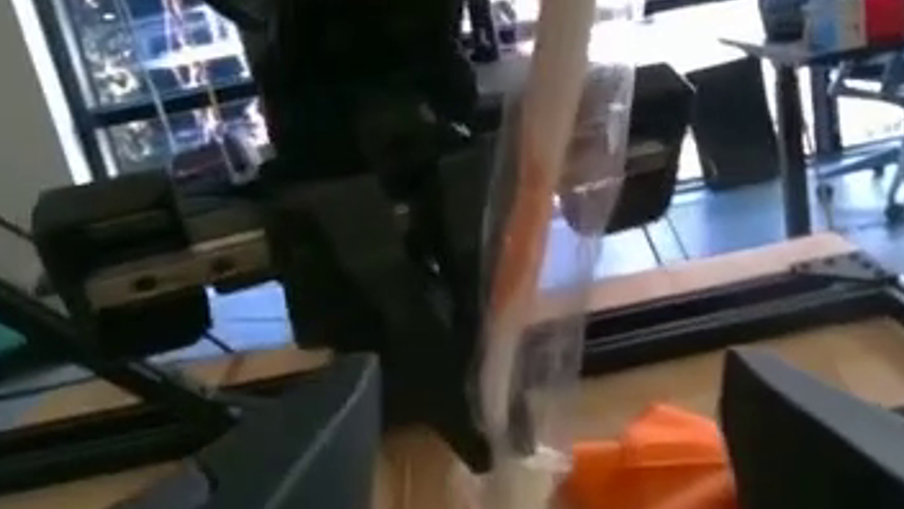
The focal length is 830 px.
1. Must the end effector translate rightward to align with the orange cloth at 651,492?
Yes.
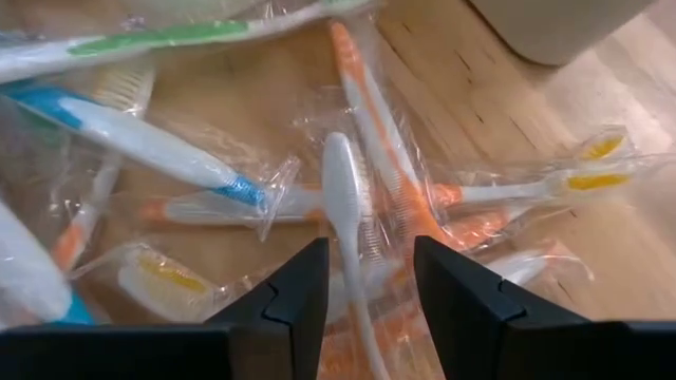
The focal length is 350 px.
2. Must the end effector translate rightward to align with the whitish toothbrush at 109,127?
No.
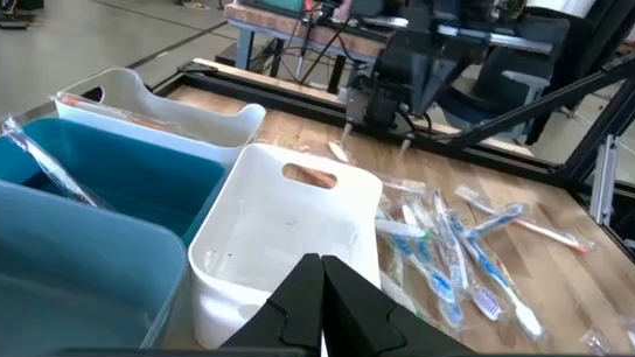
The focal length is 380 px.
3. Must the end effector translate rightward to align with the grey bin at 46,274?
No.
